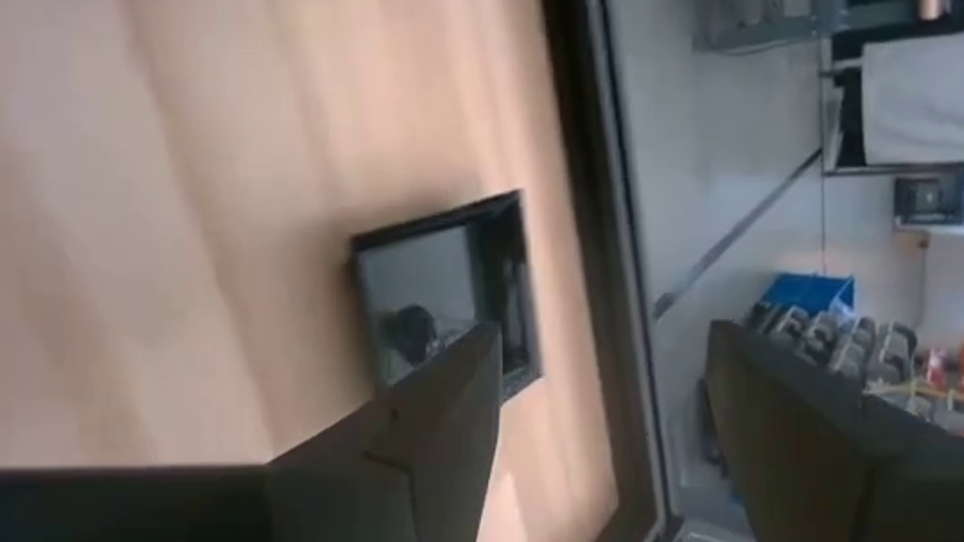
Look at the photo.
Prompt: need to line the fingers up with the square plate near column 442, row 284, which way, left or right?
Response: Left.

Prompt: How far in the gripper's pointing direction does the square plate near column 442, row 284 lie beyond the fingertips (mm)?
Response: 57 mm.

